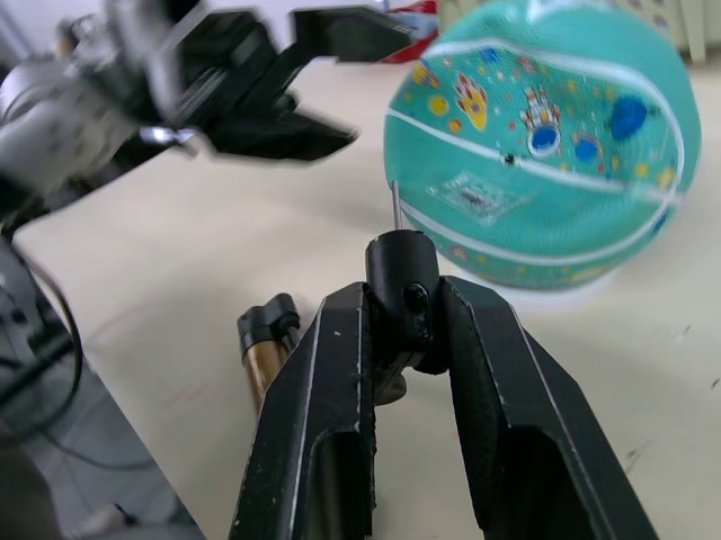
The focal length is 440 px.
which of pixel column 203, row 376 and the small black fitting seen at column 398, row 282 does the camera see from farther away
pixel column 203, row 376
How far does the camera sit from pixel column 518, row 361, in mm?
about 66 mm
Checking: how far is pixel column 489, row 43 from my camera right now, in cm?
about 24 cm
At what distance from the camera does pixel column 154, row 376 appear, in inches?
about 13 in
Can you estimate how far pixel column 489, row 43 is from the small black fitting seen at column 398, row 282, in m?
about 0.21 m
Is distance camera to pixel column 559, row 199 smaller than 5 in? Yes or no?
no
